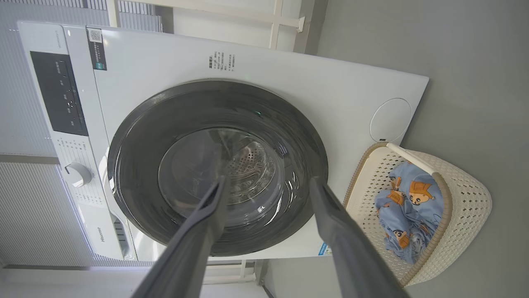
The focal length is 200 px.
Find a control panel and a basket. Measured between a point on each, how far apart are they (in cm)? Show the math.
Control panel: at (60, 95), depth ≈ 38.7 cm
Basket: at (466, 199), depth ≈ 31.3 cm
Offset in the image plane ≈ 75.5 cm
Depth offset = 38.7 − 31.3 = 7.4 cm
Total distance = √(offset in the image plane² + depth offset²) = √(75.5² + 7.4²) = 75.9 cm
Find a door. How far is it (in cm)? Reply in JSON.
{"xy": [137, 145], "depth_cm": 37.8}
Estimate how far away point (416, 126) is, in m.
0.504
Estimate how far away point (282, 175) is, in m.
0.513
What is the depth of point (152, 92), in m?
0.392
